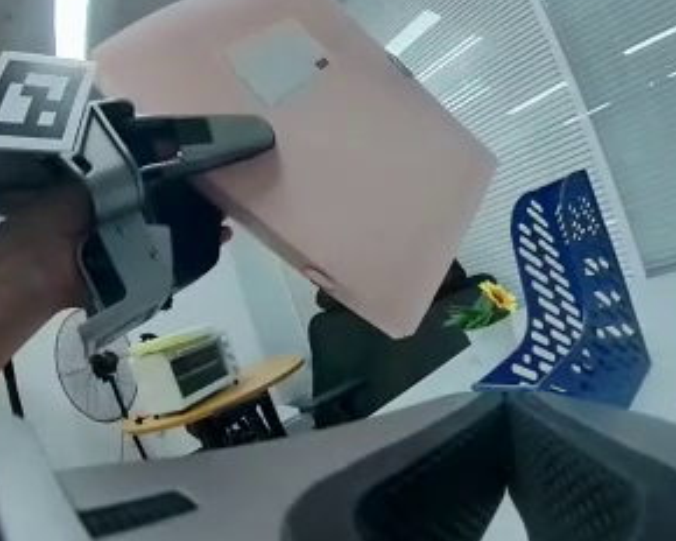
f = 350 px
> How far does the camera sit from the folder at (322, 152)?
29.1 centimetres
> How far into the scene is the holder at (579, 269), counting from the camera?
32.5 centimetres
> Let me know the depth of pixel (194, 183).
26.7 centimetres
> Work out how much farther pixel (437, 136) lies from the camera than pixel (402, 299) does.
4.5 centimetres
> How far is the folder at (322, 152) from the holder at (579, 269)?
29.3 centimetres
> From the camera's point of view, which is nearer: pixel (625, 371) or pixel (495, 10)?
pixel (625, 371)
